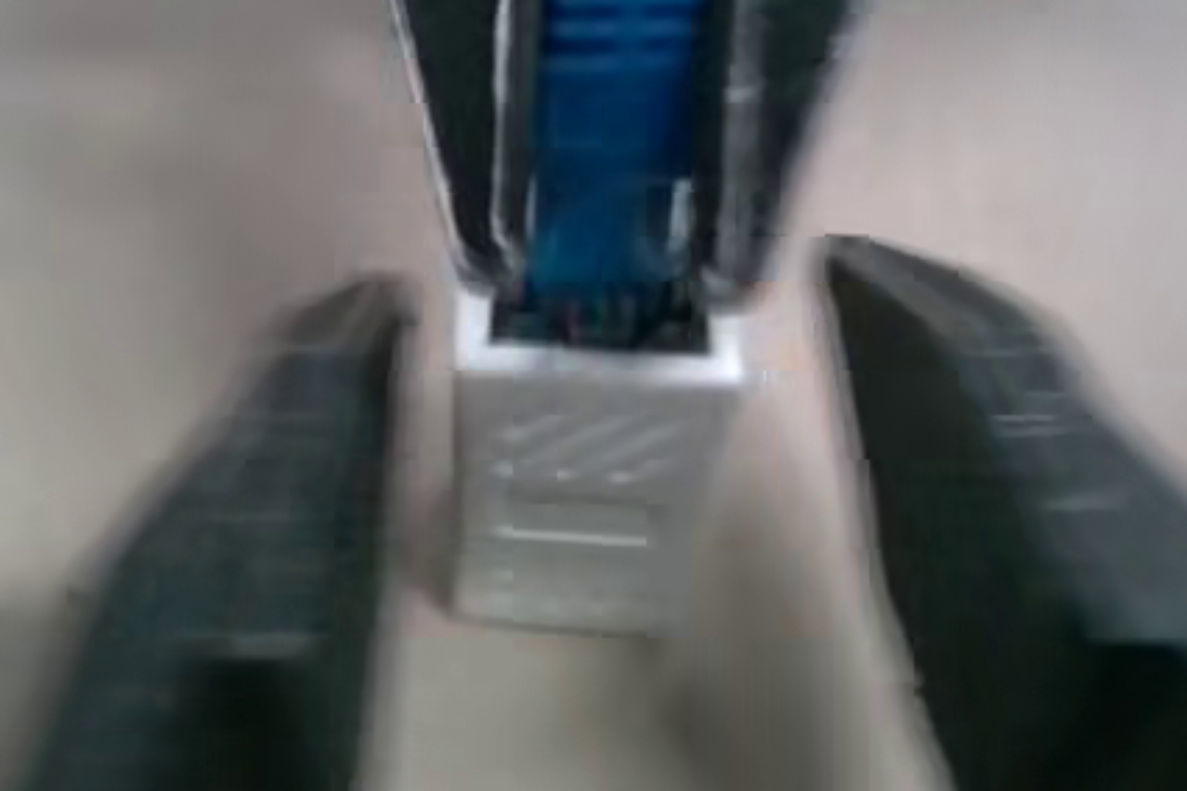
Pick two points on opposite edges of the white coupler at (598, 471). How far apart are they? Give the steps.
Physical span ≈ 2.0 cm
Opposite edges: (455, 459), (702, 481)
Apparent span = √((702 - 455)² + (481 - 459)²) = 248 px
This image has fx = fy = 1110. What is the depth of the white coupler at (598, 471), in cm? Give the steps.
Depth = focal length · physical span / apparent span = 1110 · 2.0 / 248 = 9.0 cm
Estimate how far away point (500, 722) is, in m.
0.086
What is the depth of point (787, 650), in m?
0.091
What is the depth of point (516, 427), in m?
0.085
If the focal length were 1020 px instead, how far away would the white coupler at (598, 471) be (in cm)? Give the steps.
Depth = focal length · physical span / apparent span = 1020 · 2.0 / 248 = 8.2 cm
